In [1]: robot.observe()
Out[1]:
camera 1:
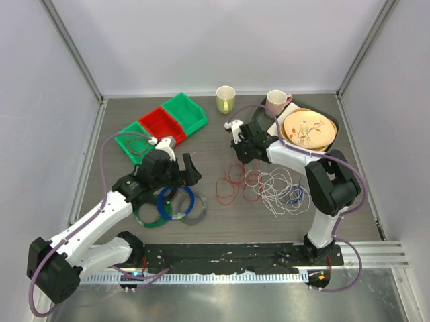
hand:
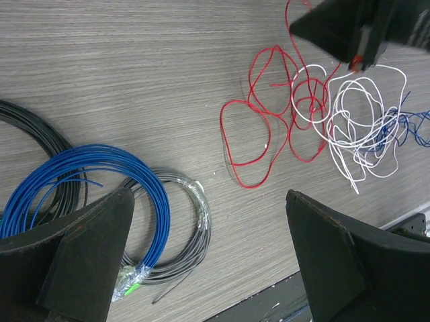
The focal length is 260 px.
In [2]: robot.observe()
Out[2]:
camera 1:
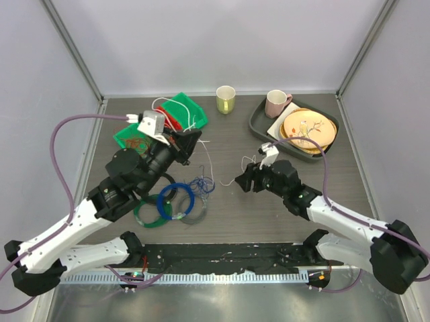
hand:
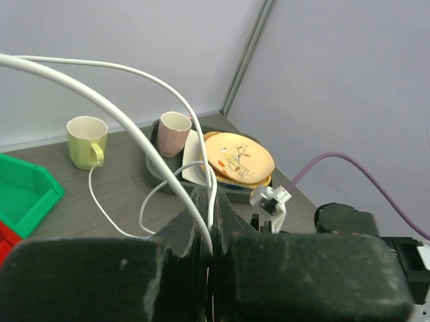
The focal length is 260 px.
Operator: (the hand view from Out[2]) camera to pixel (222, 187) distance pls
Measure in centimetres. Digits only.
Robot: 66.4
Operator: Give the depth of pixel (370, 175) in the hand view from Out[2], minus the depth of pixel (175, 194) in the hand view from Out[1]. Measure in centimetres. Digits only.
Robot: 42.3
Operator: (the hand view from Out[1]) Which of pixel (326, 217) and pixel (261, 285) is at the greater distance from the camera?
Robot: pixel (261, 285)
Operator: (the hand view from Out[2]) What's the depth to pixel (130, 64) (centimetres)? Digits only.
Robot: 68.5
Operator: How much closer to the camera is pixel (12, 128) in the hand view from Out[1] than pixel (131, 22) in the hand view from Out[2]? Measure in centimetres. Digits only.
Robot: 39.5
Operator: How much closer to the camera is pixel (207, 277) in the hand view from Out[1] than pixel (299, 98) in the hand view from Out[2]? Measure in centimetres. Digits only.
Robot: 50.0
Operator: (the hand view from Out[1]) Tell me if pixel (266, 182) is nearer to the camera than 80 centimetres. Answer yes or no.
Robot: Yes
